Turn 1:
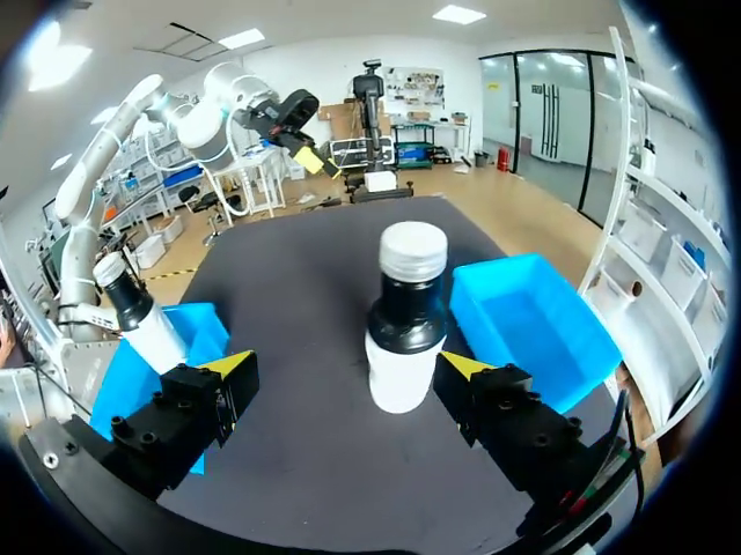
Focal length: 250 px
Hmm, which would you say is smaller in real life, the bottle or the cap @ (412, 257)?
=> cap
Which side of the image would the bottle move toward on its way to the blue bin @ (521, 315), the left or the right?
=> right
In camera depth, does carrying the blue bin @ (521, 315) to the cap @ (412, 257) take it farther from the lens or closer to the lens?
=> closer
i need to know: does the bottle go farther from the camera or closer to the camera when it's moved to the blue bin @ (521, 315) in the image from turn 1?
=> farther
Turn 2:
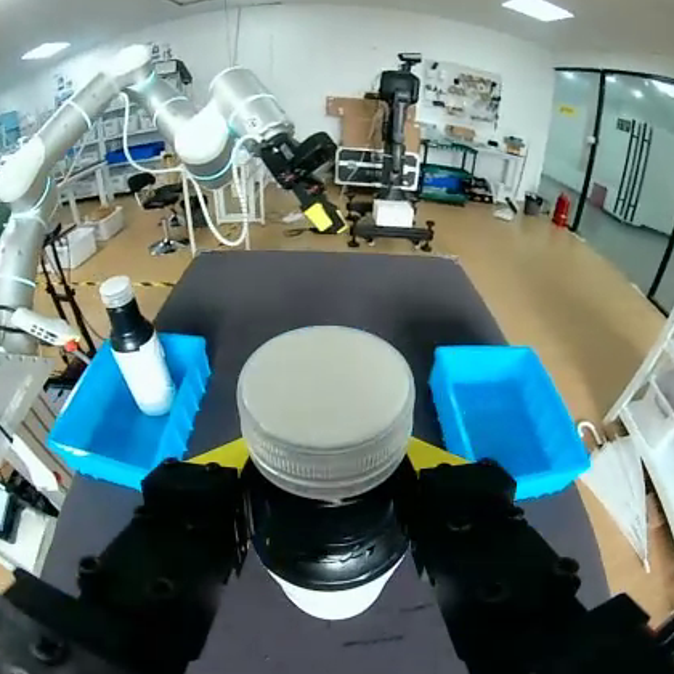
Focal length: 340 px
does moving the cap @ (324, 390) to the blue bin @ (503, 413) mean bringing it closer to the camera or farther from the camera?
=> farther
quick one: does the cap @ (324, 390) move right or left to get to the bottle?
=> left
